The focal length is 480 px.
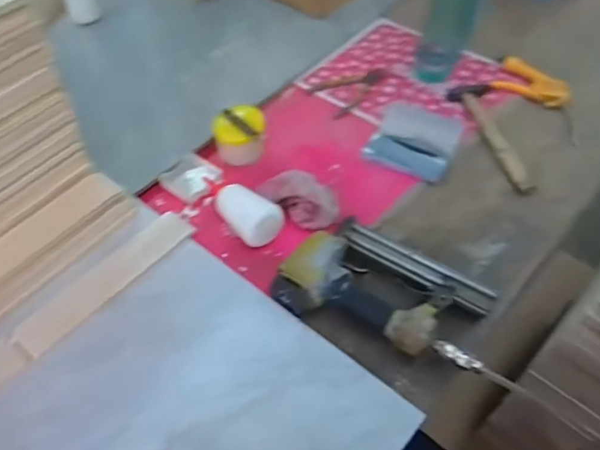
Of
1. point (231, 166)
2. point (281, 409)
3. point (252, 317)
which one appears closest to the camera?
point (281, 409)

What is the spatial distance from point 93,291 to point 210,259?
179 millimetres

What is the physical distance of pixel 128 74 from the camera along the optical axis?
843 mm

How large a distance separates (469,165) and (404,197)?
0.421 ft

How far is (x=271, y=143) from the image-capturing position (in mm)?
836

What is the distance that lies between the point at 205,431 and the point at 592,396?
44.2 cm

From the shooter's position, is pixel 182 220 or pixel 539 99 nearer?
pixel 182 220

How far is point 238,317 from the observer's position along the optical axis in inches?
23.06

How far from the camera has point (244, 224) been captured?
0.659 meters

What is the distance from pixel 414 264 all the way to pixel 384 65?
482 mm

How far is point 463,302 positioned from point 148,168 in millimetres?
508

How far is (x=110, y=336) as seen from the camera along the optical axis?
21.92 inches

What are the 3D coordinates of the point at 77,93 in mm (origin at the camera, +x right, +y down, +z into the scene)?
(-381, -223, 793)

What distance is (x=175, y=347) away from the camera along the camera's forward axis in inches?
21.90

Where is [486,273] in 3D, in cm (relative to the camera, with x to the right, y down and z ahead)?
(24.7, 7.0, 68.9)

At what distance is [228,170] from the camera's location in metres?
0.768

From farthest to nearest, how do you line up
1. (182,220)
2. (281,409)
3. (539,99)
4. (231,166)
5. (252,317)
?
(539,99), (231,166), (182,220), (252,317), (281,409)

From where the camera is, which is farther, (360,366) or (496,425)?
(496,425)

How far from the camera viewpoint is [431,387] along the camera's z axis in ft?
1.836

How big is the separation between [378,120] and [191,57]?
36.5cm

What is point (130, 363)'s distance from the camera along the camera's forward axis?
0.539m

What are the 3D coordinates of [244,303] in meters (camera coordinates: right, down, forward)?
(-0.073, 0.101, 0.600)

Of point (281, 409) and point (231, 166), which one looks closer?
point (281, 409)
